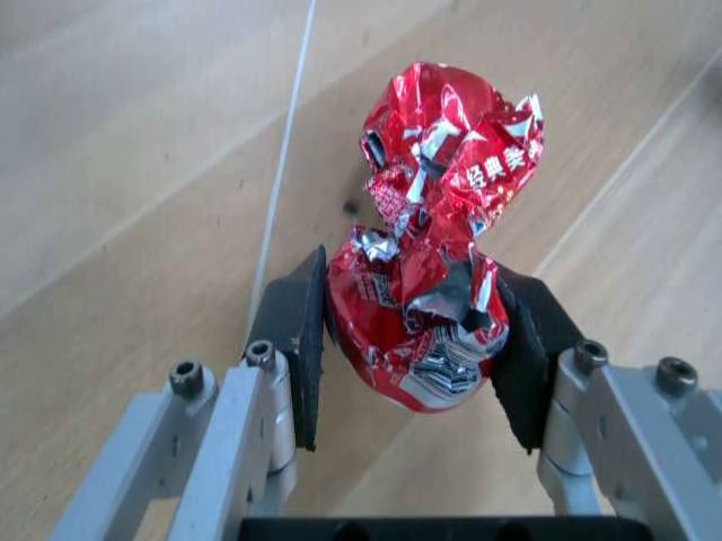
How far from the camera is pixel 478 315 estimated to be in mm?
99

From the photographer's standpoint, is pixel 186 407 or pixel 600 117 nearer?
pixel 186 407

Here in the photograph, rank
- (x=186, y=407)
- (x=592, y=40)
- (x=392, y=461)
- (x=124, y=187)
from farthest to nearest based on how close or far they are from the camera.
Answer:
(x=592, y=40) > (x=124, y=187) > (x=392, y=461) > (x=186, y=407)

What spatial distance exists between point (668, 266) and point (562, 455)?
0.14 m

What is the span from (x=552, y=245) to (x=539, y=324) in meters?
0.10

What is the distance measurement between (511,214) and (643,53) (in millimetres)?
145

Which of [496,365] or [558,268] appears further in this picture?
[558,268]

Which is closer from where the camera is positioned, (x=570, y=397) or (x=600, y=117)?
(x=570, y=397)

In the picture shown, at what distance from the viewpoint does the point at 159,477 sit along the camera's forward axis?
0.07 m

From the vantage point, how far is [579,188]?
0.20 meters

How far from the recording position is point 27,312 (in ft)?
0.56

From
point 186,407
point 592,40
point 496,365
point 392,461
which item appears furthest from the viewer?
point 592,40

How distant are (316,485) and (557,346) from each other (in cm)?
9.7

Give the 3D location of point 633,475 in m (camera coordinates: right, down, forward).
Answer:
(0.050, 0.027, 0.065)

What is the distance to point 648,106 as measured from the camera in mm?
220

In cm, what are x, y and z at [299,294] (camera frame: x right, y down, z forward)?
(-1.7, 0.5, 11.0)

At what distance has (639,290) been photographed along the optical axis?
17.4cm

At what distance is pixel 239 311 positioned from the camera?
0.17m

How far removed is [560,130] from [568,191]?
0.03 m

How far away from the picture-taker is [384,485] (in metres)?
0.14

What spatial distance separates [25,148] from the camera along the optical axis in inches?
8.10

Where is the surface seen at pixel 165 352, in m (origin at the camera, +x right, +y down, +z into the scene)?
(-0.086, 0.027, 0.162)

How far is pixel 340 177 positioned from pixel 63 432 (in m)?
0.15
